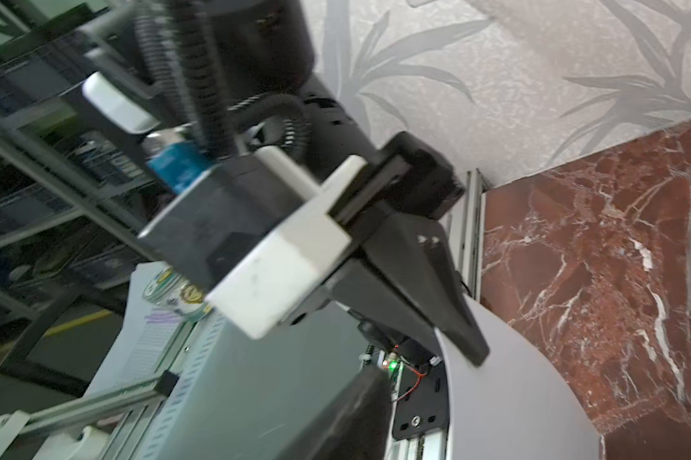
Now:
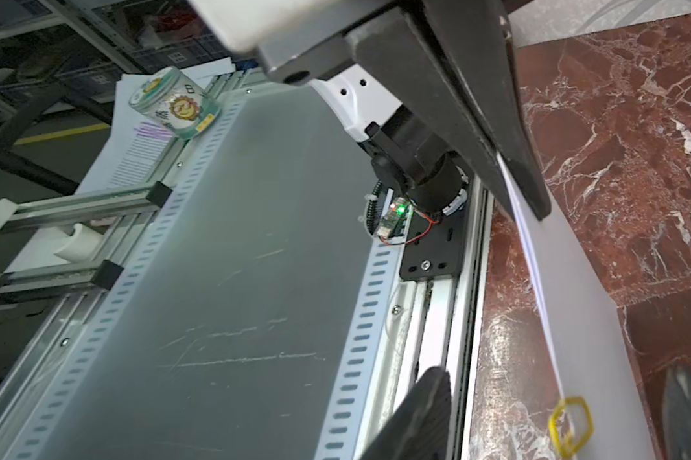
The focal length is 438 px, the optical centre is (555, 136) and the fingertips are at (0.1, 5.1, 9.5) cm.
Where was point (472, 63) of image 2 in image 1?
[406, 276]
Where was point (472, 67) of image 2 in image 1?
[407, 279]
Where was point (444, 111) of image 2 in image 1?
[394, 313]
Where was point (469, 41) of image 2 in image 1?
[402, 263]
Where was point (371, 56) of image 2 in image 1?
[341, 293]
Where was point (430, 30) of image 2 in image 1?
[374, 266]
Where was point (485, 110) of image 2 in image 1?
[421, 302]
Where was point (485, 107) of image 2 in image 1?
[420, 301]
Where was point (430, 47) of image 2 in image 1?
[377, 276]
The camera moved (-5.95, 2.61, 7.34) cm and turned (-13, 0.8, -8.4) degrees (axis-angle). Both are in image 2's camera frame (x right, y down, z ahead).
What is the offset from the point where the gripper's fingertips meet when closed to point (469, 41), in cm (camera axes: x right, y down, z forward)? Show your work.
Match in image 1: (402, 263)
Lens distortion: small, but non-square pixels can throw off triangulation
Depth: about 13.2 cm
Right of the camera: about -2.6 cm
Down from the camera: about -2.7 cm
From the fingertips = (right, down, depth) - fingertips = (-2.6, -2.7, 13.2) - (0.1, 5.1, 9.5) = (-2.7, -7.8, 3.7) cm
Between the fingers? no
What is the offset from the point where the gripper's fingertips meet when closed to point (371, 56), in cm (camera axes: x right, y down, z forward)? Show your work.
Match in image 1: (341, 293)
Lens distortion: small, but non-square pixels can throw off triangulation
Depth: about 12.8 cm
Right of the camera = (x - centre x) * depth / focal length = (371 - 555) * 12.8 / 438 = -5.4 cm
Down from the camera = (y - centre y) * depth / focal length = (56 - 136) * 12.8 / 438 = -2.3 cm
From the fingertips = (right, down, depth) - fingertips = (-5.4, -2.3, 12.8) - (0.1, 5.1, 9.5) = (-5.5, -7.4, 3.3) cm
Between the fingers? no
